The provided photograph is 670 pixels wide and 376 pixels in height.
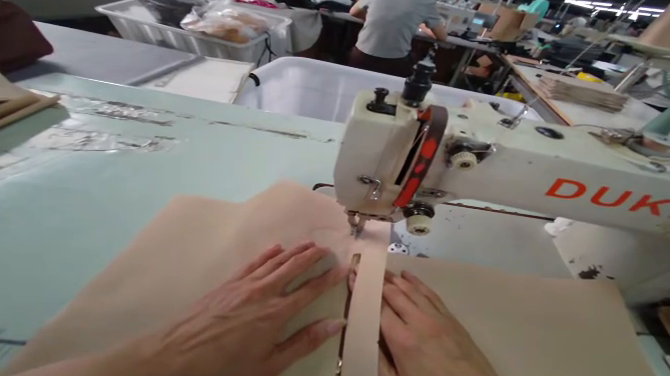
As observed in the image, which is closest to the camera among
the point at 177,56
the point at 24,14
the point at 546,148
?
the point at 546,148

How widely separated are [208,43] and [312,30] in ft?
2.257

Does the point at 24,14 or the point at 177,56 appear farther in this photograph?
the point at 177,56

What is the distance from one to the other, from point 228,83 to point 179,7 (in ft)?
3.080

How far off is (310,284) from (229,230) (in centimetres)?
11.8

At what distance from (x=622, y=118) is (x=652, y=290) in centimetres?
132.1

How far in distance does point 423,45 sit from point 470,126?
221.8cm

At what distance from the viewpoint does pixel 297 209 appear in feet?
1.265

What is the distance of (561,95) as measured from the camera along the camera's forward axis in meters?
1.052

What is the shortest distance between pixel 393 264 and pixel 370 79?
1021 millimetres

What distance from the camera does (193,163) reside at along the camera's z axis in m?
0.434

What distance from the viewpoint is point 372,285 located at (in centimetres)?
29.8

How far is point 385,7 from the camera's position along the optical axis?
1382 millimetres

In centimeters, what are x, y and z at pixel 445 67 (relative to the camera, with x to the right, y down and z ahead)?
(81.5, -118.2, 204.9)

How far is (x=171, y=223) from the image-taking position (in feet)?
1.179

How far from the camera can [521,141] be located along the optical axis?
19.2 centimetres

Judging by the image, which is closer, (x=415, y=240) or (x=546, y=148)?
(x=546, y=148)

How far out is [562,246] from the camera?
37.4cm

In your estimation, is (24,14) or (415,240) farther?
(24,14)

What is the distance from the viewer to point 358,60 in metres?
1.690

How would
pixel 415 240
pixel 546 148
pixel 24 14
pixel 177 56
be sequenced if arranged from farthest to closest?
pixel 177 56 → pixel 24 14 → pixel 415 240 → pixel 546 148

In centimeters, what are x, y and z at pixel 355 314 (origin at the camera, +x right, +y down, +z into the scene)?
(2.1, 13.7, 28.2)

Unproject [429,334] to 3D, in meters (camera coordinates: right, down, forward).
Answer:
(0.073, 0.143, 0.247)
